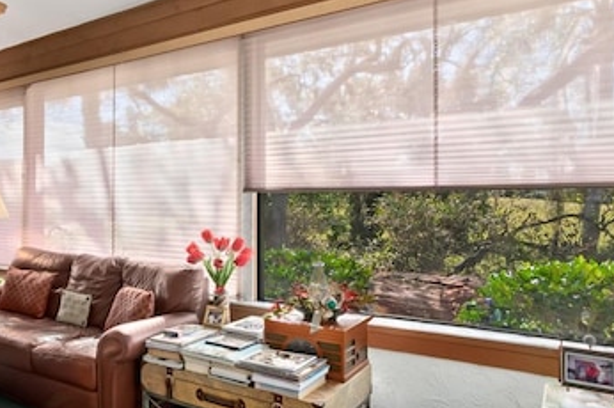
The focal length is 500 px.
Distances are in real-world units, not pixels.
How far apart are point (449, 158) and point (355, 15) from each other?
1.04 metres

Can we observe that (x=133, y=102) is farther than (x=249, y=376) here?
Yes

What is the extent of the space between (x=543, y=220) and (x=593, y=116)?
58 cm

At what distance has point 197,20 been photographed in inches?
136

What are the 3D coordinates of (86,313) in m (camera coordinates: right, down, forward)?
(-1.61, 0.79, 3.43)

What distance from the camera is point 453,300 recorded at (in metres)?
3.05

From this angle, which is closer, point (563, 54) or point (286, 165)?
point (563, 54)

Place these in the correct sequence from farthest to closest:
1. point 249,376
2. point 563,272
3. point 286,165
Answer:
point 286,165, point 563,272, point 249,376

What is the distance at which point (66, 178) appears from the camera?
4.27 m

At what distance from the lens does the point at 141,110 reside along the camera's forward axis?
12.7 feet

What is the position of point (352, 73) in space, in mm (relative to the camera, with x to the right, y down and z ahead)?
(246, -793, 3150)

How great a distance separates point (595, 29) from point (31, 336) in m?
3.65

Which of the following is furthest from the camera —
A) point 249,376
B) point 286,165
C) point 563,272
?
point 286,165

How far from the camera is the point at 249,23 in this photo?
10.8 ft

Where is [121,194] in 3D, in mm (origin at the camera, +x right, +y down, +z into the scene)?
(-1552, -82, 3978)

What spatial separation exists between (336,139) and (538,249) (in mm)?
1243

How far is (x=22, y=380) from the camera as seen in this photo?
3.00 meters

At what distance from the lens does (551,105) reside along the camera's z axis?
8.91 feet

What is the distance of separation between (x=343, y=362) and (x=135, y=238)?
215cm

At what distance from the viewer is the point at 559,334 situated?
9.24ft

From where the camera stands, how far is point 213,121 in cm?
357

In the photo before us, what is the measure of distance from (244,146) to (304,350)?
1520mm
